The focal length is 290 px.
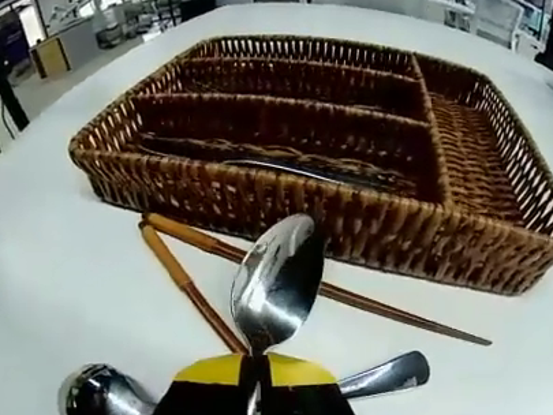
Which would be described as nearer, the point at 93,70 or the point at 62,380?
the point at 62,380

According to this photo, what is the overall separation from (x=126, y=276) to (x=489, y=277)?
21.8 centimetres

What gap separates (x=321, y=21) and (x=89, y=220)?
659mm

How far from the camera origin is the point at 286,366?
0.088 meters

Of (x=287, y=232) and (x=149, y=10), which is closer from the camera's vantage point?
(x=287, y=232)

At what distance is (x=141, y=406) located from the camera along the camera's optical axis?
0.102 m

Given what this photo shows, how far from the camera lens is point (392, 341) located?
127 millimetres

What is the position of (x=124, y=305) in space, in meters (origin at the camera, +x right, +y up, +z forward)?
(-0.088, -0.057, 0.145)

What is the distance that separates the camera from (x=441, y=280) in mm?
143

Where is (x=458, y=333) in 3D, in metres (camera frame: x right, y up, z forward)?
(0.102, -0.067, 0.125)

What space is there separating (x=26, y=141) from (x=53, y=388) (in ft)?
1.293

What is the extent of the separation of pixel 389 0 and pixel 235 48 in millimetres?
897

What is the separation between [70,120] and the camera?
1.066 ft

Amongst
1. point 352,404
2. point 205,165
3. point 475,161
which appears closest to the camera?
point 352,404

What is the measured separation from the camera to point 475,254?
0.396 ft

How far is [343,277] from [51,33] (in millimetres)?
6234

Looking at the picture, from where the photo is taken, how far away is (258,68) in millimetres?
264

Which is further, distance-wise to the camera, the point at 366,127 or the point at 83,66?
the point at 83,66

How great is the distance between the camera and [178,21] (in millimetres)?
3875

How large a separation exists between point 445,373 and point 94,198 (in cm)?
27.6

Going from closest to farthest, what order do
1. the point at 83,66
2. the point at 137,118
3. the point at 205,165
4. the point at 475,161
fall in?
the point at 205,165 < the point at 475,161 < the point at 137,118 < the point at 83,66

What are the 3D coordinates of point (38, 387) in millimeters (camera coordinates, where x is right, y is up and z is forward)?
(-142, -108, 103)

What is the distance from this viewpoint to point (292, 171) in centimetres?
19.9
